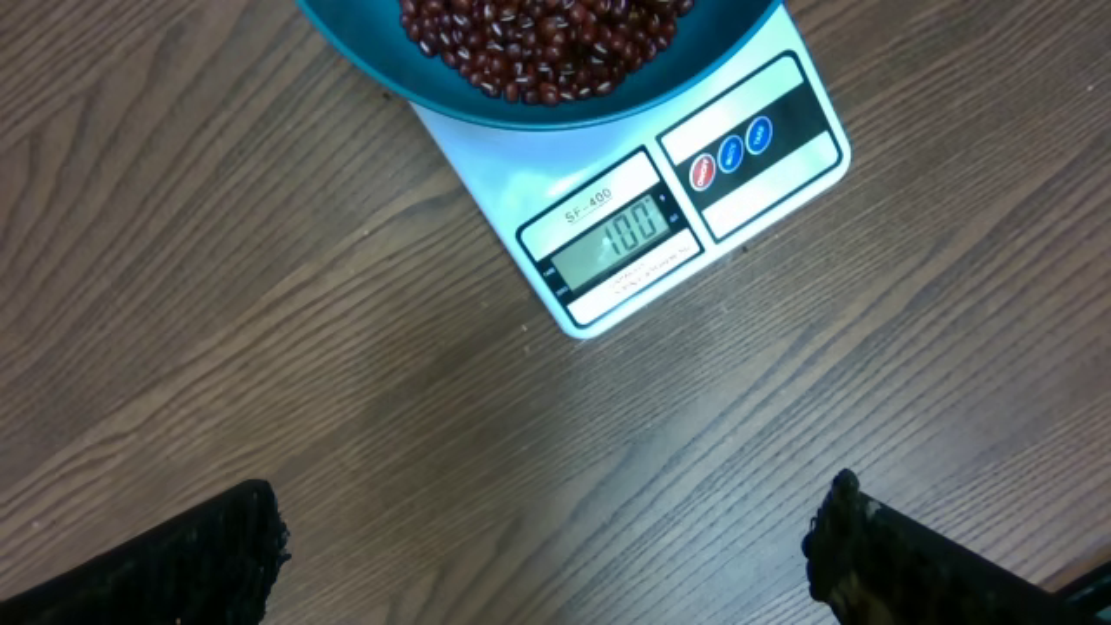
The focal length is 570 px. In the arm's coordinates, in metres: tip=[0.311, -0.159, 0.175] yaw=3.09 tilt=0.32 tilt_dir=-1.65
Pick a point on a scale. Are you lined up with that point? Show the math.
Scale: at (622, 200)
Going straight down, the gripper lands at: (552, 330)
Gap right in the picture ~ 0.030 m
Gap up in the picture ~ 0.062 m
Picture right, in the arm's axes = (cos(yaw), sin(yaw)) = (cos(3.09), sin(3.09)) = (-0.999, 0.052)
Picture up, in the arm's axes = (-sin(yaw), cos(yaw)) = (-0.052, -0.999)
Move = gap right * picture right + gap up * picture up = 0.030 * (-0.999, 0.052) + 0.062 * (-0.052, -0.999) = (-0.033, -0.060) m
Goal = tip + move = (0.311, -0.159) + (-0.033, -0.060) = (0.278, -0.219) m
Length of the move = sqrt((-0.033)**2 + (-0.060)**2) = 0.068 m
Lined up (within 0.02 m)? 0.068 >= 0.02, so no
